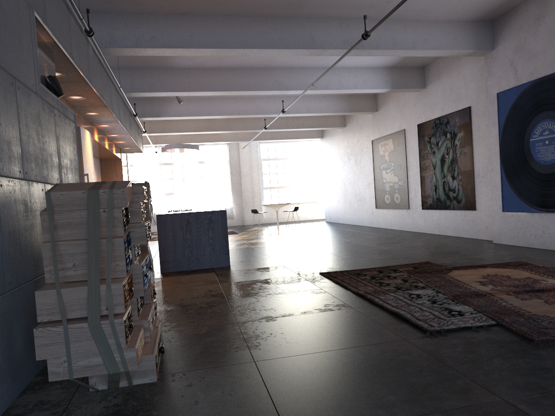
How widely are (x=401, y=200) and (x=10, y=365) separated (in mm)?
11288

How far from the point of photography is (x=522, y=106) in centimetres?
792

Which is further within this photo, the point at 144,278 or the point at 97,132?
the point at 97,132

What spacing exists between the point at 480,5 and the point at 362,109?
6519 mm

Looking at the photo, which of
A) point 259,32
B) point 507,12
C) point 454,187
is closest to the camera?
point 259,32

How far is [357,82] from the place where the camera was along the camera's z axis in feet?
36.1

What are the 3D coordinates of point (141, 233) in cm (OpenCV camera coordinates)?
(-109, 11, 335)

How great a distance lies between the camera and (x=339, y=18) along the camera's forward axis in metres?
7.85

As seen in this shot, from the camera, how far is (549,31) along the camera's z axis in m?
7.23

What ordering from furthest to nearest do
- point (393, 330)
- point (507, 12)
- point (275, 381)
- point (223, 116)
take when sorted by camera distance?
1. point (223, 116)
2. point (507, 12)
3. point (393, 330)
4. point (275, 381)

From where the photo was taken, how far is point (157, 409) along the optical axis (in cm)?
257

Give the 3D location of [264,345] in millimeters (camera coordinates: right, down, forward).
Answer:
(-245, 946, 3563)

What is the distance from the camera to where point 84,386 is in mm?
2980

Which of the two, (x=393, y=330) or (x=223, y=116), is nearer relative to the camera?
(x=393, y=330)

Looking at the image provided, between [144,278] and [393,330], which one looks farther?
[393,330]

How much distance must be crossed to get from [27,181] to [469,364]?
3.19 m

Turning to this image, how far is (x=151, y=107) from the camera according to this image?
12.8 meters

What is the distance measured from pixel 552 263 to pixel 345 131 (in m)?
11.5

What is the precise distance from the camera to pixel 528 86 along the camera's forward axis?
775 centimetres

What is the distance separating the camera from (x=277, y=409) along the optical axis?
8.09ft

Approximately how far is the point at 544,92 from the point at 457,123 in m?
2.82

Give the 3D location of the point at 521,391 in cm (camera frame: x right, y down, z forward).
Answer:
(116, 90, 249)

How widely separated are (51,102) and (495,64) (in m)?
7.33
